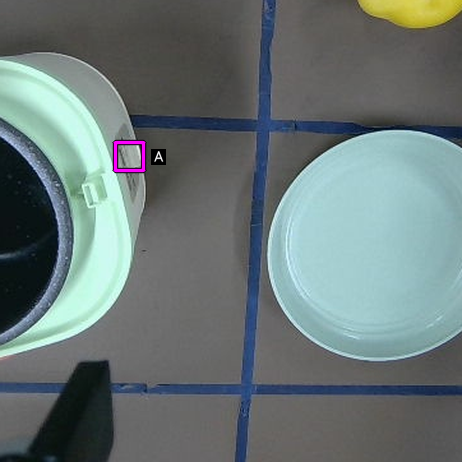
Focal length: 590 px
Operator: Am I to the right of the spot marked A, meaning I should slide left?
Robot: yes
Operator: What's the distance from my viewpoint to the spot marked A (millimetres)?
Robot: 366 mm
